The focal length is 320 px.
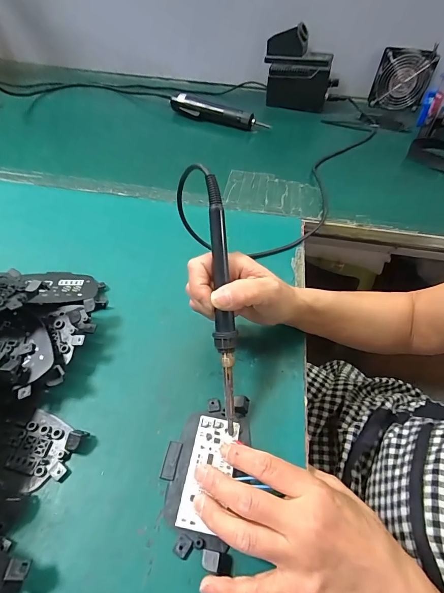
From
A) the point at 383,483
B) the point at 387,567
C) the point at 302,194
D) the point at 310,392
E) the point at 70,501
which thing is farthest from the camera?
the point at 302,194

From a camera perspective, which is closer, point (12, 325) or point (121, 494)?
point (121, 494)

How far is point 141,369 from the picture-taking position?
0.32m

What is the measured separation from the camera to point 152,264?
1.761 ft

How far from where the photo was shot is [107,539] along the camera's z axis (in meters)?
0.23

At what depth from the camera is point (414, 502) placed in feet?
1.03

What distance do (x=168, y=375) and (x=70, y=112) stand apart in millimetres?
806

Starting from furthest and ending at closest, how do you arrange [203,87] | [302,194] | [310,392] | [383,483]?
[203,87], [302,194], [310,392], [383,483]

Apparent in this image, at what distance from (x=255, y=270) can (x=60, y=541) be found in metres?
0.25

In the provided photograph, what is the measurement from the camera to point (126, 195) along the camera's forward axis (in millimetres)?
518

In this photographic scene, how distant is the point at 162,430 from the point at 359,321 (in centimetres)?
23.3

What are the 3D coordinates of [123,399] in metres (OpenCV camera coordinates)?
(-0.092, 0.097, 0.297)

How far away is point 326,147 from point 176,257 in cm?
51.2

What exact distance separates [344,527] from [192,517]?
10.7 centimetres

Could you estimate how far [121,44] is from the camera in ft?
3.71

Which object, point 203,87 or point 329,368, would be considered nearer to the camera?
point 329,368

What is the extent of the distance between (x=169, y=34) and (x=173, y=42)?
0.04 metres

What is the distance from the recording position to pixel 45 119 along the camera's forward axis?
0.79 meters

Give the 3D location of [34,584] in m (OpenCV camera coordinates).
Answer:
(-0.126, 0.194, 0.214)

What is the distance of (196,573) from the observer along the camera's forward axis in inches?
8.61

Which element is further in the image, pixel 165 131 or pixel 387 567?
pixel 165 131

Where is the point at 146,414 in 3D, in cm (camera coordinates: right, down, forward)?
(-6.9, 10.8, 29.1)

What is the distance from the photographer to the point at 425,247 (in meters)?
0.51
